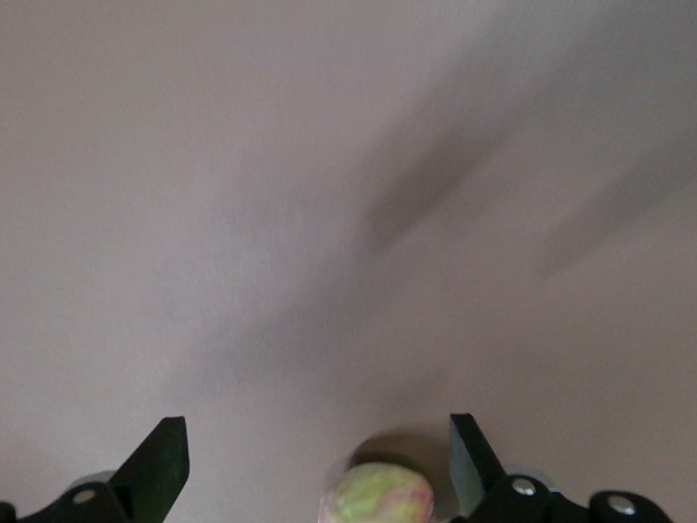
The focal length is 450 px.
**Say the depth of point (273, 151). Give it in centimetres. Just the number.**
22.0

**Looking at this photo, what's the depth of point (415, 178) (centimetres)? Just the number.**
21.2

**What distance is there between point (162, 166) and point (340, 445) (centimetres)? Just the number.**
19.7

